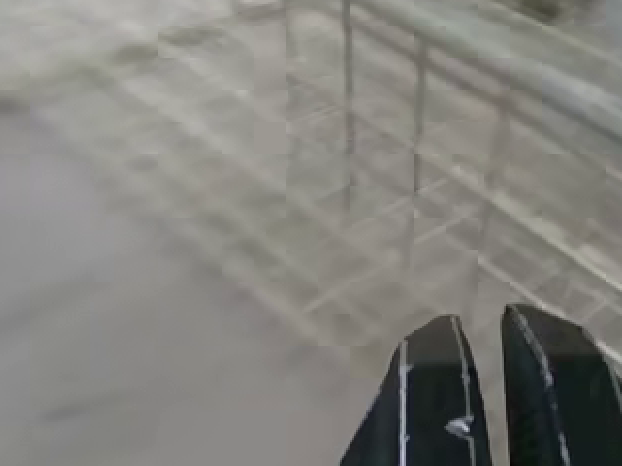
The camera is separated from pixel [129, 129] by 23.2 centimetres.
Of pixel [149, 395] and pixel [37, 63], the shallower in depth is pixel [149, 395].
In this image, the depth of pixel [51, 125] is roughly 23.4 centimetres.
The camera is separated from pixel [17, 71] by 24.9 centimetres.
